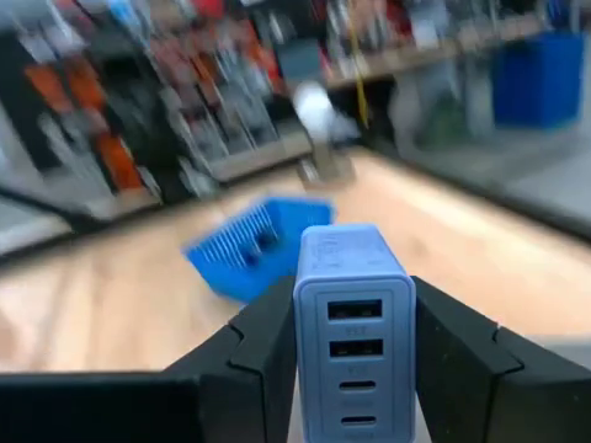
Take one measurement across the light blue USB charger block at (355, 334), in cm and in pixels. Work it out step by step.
Actual size ≈ 2.5 cm
Edges: (297, 334), (414, 334)
Size in pixels = 414 − 297 = 117 px
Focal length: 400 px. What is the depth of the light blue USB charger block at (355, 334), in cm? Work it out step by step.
Depth = focal length × actual size ÷ size in pixels = 400 × 2.5 ÷ 117 = 8.5 cm
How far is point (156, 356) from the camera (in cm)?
38.7
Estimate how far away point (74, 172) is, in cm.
247.6
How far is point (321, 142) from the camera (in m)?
0.657
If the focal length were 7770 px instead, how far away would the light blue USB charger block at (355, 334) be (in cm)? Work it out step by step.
Depth = focal length × actual size ÷ size in pixels = 7770 × 2.5 ÷ 117 = 166.0 cm
